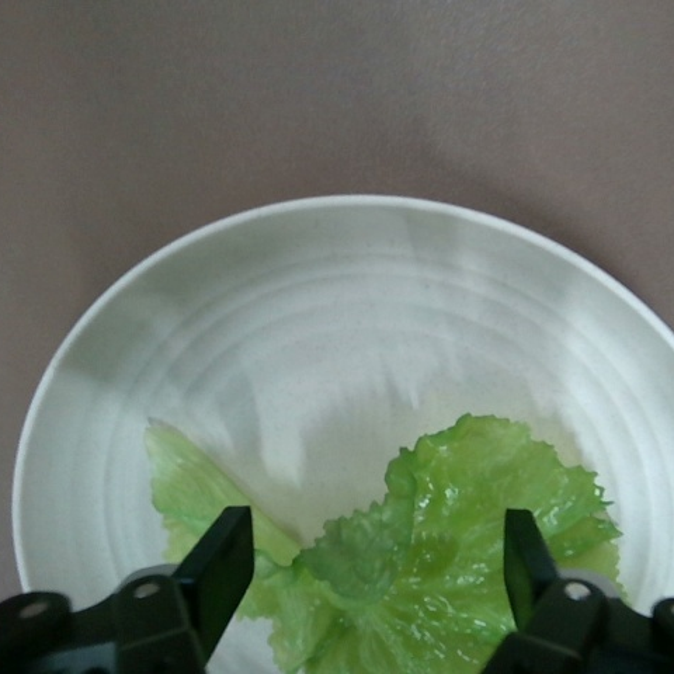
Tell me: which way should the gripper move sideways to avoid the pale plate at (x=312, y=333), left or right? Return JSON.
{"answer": "right"}
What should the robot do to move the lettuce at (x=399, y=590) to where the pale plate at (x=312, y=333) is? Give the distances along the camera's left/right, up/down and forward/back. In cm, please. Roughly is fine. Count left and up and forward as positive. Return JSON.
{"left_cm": 3, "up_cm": 8, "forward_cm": 0}
